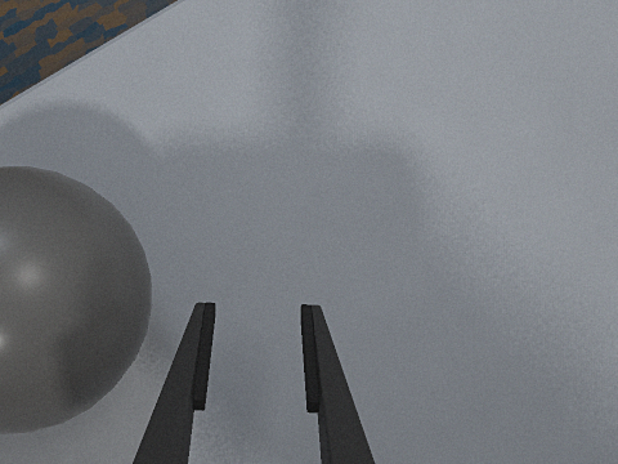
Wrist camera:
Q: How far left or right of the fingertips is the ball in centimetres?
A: 5.1 cm left
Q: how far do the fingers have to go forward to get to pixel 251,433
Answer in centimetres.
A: ~1.3 cm
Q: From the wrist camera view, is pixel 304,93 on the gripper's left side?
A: no
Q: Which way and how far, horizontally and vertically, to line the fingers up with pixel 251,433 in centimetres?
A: 0.3 cm left / 5.9 cm down
